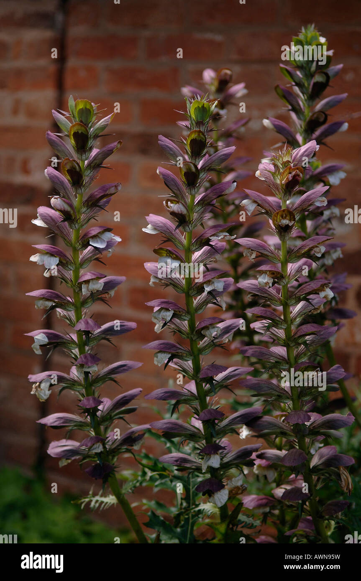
Find the distance between the weathered brick at (x=141, y=79) and the green stem at (x=86, y=381). Answer in a sentence.
The vector from the weathered brick at (x=141, y=79) to the green stem at (x=86, y=381) has a length of 133.6 cm.
Looking at the tall flowering stalk at (x=80, y=302), how wide is it? Answer in a sentence.
The tall flowering stalk at (x=80, y=302) is roughly 13.6 cm across.
What is the true length of the brick at (x=188, y=47), not its size in pixels? Answer in a sentence.
Taking its longest dimension, the brick at (x=188, y=47) measures about 20.9 cm.
Roughly how long would you say the weathered brick at (x=141, y=79) is? Answer in a sentence.
Along its longest axis, the weathered brick at (x=141, y=79) measures 20.5 cm.
